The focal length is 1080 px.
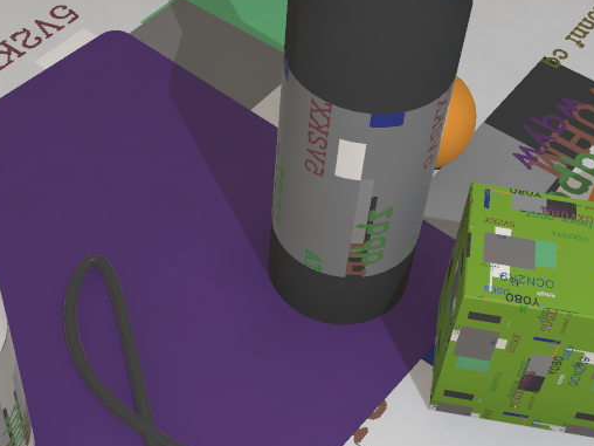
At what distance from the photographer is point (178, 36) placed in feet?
2.29

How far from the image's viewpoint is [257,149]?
63.6 cm

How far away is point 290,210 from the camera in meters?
0.51

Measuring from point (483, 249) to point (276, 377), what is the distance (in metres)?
0.13

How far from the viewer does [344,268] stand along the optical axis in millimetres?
523

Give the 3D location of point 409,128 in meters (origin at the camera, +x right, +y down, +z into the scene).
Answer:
(0.048, -0.040, 0.455)

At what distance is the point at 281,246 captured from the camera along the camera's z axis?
0.54m

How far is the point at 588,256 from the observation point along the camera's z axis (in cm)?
47.6

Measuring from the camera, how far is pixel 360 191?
0.48m

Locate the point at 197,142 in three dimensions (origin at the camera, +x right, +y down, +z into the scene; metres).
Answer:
(-0.059, -0.047, 0.636)

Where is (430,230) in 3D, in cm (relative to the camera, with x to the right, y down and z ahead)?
(7.5, 0.4, 60.4)

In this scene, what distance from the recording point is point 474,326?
472 millimetres

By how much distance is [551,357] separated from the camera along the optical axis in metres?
0.48
